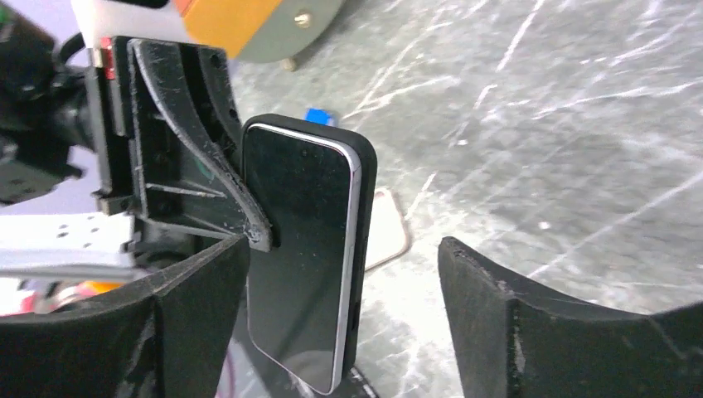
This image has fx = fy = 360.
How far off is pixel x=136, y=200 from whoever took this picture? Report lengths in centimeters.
20.6 centimeters.
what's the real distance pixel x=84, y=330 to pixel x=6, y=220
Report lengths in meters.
0.482 meters.
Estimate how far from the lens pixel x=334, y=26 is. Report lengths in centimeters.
53.1 centimeters.
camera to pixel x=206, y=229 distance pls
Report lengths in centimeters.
20.4 centimeters.
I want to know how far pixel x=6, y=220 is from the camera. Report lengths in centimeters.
39.7 centimeters.
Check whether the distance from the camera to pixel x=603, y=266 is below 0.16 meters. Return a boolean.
False
